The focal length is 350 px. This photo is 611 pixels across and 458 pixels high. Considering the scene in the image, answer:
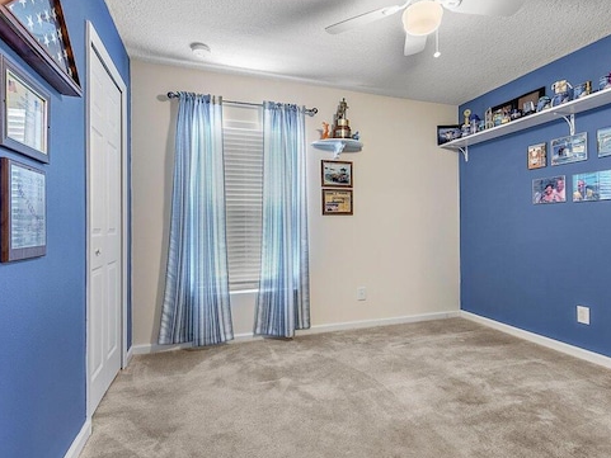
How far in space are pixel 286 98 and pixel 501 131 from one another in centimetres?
212

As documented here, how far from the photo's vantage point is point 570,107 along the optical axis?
267 centimetres

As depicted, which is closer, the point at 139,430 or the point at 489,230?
the point at 139,430

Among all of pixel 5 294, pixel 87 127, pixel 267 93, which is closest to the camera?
pixel 5 294

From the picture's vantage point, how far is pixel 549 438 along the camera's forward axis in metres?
1.77

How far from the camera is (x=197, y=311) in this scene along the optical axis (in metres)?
3.06

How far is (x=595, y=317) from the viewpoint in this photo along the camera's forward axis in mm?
2703

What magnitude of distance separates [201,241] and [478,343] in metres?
2.65

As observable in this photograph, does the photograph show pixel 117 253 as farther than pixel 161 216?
No

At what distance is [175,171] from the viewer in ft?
9.99

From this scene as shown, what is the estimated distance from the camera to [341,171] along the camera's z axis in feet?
12.1

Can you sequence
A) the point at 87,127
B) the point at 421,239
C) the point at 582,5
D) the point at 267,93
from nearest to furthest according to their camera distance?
the point at 87,127
the point at 582,5
the point at 267,93
the point at 421,239

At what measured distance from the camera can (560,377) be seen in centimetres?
245

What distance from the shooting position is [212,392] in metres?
2.33

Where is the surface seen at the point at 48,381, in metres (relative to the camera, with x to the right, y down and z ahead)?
(-1.02, 0.61, 1.43)

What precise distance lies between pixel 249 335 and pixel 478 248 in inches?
104

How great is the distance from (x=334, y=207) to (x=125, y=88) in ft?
7.00

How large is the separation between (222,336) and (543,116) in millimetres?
3339

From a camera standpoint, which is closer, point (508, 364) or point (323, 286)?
point (508, 364)

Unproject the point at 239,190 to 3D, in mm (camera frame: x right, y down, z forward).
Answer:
(-618, -360, 3311)

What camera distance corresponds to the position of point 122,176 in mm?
2746

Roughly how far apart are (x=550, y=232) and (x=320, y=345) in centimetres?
227

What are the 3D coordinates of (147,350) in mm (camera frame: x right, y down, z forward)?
(-1346, 1042, 3056)
